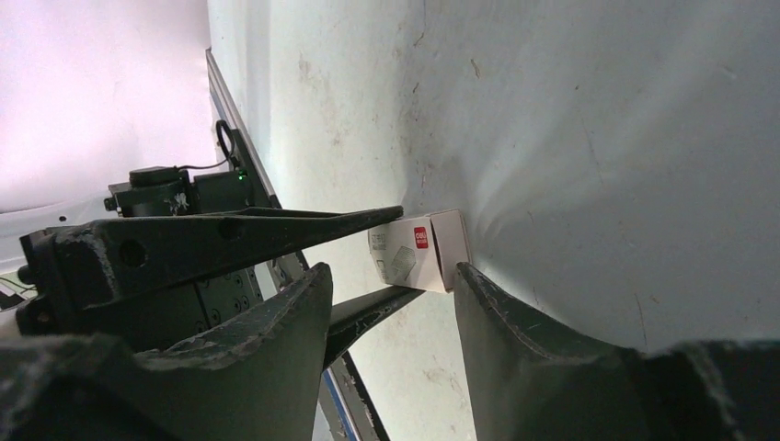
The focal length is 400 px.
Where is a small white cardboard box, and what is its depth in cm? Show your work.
Position in the image: (418, 245)
Edge pixels: (414, 217), (426, 289)
Apparent size = √((426 − 414)² + (289 − 217)²) = 73 px
Physical size ≈ 3.0 cm
Depth = focal length × physical size ÷ apparent size = 400 × 3.0 ÷ 73 = 16.4 cm
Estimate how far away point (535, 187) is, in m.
0.122
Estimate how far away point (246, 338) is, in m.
0.077
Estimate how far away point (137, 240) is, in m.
0.110
